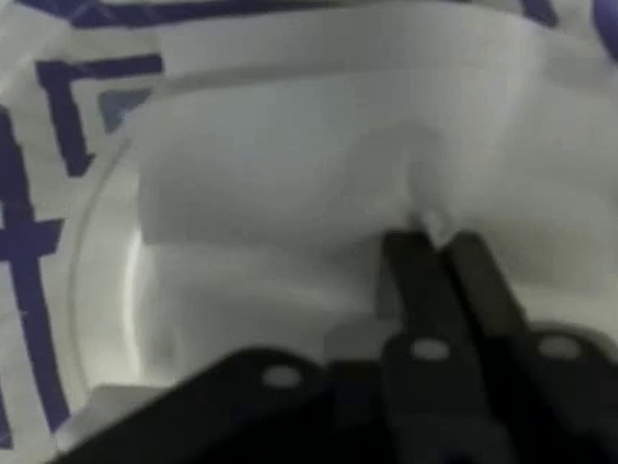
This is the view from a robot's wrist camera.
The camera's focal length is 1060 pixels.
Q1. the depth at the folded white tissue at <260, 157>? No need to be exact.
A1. About 17 centimeters

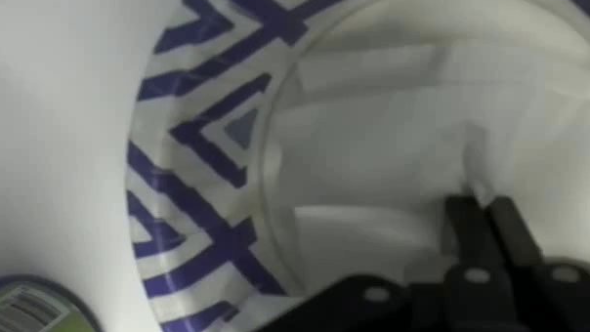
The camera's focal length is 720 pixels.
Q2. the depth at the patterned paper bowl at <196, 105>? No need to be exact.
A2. About 18 centimeters

